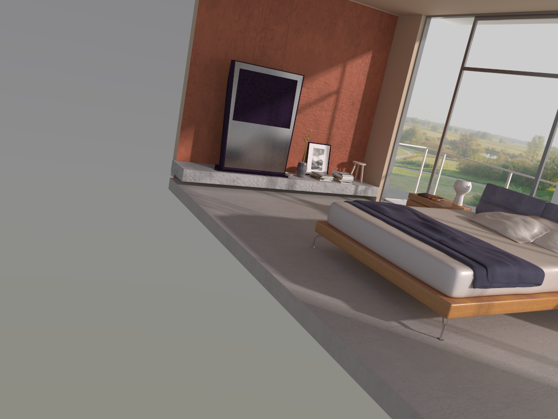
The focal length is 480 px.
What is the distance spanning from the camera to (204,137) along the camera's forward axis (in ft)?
24.1

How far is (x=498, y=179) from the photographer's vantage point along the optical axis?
78.7 ft

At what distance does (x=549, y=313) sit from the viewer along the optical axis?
4783 mm

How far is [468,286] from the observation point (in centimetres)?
380

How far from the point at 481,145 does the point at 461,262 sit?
2198 cm

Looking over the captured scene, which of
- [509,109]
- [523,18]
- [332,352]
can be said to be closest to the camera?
[332,352]

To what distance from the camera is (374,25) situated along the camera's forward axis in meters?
8.09

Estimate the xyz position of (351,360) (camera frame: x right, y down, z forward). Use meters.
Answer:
(0.50, 1.04, 3.33)

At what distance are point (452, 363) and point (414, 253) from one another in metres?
0.98

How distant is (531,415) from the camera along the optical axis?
2979 mm

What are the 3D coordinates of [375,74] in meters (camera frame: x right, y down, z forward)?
(1.67, -2.35, 8.40)

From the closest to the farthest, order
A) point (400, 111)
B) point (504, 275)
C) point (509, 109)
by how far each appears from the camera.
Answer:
point (504, 275) → point (400, 111) → point (509, 109)

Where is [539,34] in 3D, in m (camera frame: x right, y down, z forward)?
(12.02, -8.10, 22.33)

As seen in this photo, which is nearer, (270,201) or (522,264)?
(522,264)

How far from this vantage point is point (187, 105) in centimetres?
707

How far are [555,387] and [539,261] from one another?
1.34 metres

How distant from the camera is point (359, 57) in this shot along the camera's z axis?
321 inches

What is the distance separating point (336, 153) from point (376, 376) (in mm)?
5828

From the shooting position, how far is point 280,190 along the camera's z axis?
7.96 m

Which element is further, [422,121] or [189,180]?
[422,121]

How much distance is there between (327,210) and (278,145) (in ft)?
4.15

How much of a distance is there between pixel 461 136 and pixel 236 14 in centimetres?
1953

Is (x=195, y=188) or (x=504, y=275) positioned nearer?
(x=504, y=275)
